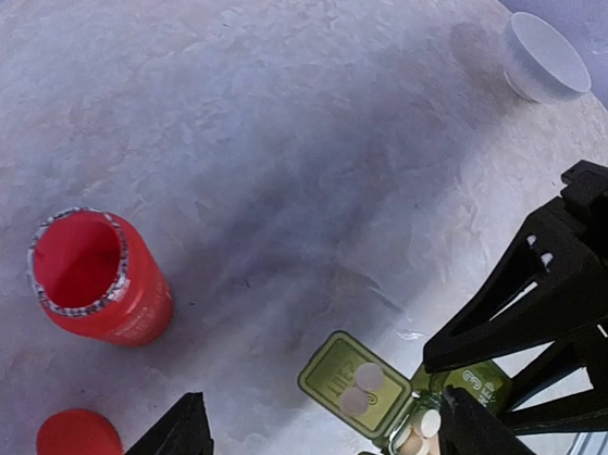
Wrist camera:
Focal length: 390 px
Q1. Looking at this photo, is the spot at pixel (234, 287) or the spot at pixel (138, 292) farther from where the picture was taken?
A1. The spot at pixel (234, 287)

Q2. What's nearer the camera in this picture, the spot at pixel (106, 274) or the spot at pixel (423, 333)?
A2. The spot at pixel (106, 274)

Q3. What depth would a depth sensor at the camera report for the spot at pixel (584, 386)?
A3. Approx. 264 millimetres

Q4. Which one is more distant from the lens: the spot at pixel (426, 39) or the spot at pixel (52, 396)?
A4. The spot at pixel (426, 39)

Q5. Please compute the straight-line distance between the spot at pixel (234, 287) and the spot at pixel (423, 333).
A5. Approx. 133 millimetres

